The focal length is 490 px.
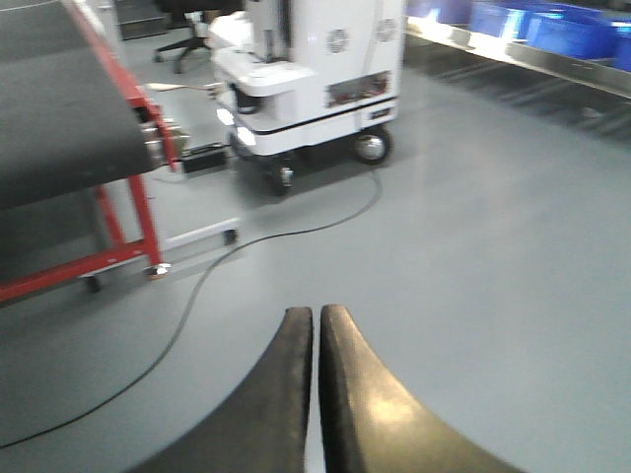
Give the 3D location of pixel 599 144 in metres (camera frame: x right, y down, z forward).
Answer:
(1.396, -0.374, 2.419)

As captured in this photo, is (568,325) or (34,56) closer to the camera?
(34,56)

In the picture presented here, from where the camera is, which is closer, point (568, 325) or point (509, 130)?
point (568, 325)

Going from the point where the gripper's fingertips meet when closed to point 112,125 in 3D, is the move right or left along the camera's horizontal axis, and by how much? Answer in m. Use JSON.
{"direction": "left", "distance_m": 0.354}

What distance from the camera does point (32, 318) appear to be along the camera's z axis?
155.9 centimetres

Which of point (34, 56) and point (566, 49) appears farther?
point (566, 49)

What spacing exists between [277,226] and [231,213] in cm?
22.9

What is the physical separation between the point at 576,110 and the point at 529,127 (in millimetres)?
384

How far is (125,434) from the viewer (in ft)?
3.993

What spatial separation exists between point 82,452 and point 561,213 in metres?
1.807

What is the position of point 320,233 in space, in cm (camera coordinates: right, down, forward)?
(2.1, 4.9, 188.6)

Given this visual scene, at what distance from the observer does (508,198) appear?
6.704 feet

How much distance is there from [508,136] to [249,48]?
54.38 inches

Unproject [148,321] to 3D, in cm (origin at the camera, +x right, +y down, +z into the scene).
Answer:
(-52.2, 31.7, 153.1)

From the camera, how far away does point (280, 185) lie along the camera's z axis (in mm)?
2093

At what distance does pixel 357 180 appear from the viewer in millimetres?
2210

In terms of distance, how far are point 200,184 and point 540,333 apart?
1.514m

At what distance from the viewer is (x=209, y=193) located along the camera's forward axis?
2178mm

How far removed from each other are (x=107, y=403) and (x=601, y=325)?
1.410 metres

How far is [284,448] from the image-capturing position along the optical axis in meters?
0.062

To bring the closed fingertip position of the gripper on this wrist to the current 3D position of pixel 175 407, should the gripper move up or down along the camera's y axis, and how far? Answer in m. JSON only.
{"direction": "down", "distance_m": 0.457}

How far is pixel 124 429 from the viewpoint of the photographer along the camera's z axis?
1.230 metres

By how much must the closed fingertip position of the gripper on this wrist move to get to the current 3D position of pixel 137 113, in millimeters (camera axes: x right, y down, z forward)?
(-342, -236, 823)

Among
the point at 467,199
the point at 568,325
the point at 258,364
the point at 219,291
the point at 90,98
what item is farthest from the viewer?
the point at 467,199

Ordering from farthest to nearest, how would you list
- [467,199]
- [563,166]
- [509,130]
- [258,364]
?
[509,130] → [563,166] → [467,199] → [258,364]

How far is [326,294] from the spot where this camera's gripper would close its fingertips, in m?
1.497

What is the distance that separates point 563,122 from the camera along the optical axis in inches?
104.09
